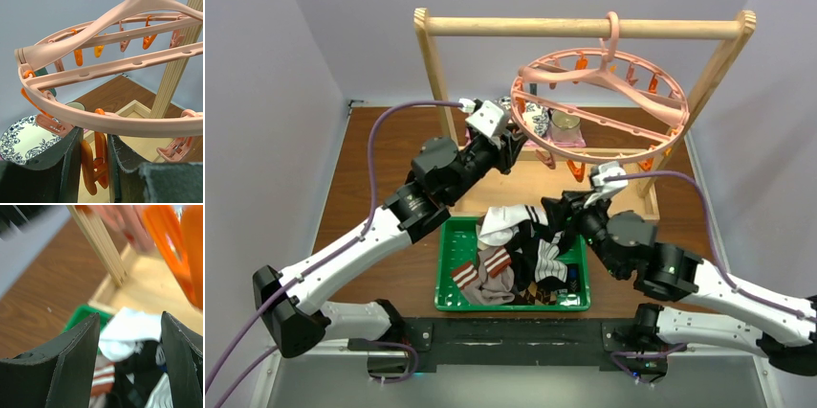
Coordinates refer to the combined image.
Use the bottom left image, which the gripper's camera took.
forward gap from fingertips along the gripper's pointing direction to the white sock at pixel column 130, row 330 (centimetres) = 12
